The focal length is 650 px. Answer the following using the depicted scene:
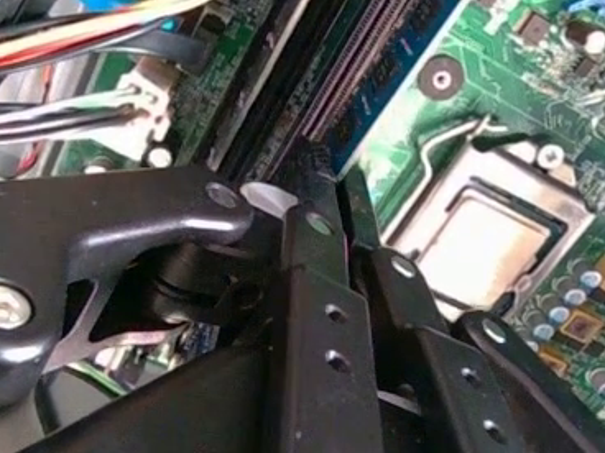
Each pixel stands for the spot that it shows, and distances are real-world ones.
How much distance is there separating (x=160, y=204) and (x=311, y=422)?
4.7 centimetres

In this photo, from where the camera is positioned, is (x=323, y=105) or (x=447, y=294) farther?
(x=447, y=294)

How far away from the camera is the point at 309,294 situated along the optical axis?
0.10m

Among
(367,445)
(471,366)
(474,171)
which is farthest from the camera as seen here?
(474,171)

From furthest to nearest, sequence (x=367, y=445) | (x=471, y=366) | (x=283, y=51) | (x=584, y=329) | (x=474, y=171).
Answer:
(x=584, y=329)
(x=474, y=171)
(x=283, y=51)
(x=471, y=366)
(x=367, y=445)

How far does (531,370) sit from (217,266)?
0.191 feet

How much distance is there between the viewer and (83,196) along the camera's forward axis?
0.318 ft

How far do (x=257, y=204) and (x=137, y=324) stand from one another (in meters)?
0.03

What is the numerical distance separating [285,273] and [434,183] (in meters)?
0.09

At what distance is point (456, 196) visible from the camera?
18.6 centimetres

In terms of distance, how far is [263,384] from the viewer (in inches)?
3.40

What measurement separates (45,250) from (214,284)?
0.04 meters

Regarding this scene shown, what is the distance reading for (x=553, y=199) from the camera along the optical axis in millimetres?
187

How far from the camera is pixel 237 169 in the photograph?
175mm

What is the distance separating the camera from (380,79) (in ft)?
0.53

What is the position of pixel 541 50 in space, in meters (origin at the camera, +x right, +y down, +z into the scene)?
(0.062, -0.046, 0.172)

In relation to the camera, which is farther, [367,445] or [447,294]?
[447,294]

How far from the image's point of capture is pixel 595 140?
185mm

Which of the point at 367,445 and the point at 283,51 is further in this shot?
the point at 283,51

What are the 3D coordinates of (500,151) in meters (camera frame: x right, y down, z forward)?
(0.054, -0.020, 0.181)

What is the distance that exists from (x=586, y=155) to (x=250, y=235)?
11.3 centimetres

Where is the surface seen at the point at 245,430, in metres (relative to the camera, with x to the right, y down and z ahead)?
(-0.007, 0.025, 0.079)

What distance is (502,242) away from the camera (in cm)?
19.3
